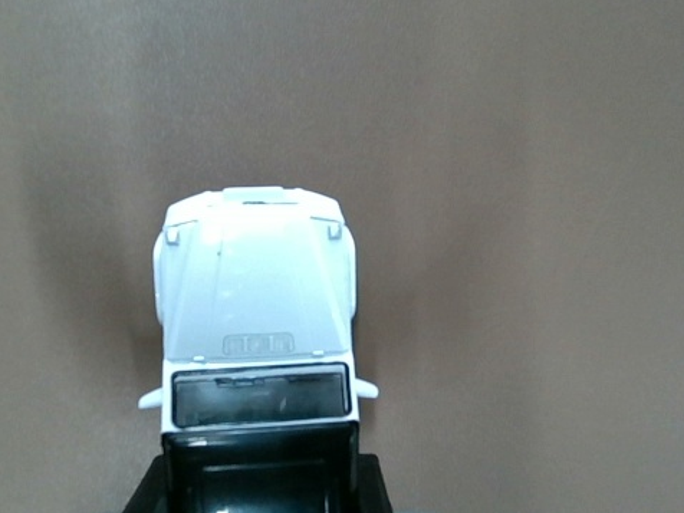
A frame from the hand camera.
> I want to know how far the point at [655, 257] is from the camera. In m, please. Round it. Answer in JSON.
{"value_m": 0.18}
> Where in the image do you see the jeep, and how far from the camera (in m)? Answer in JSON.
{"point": [253, 296], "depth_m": 0.13}
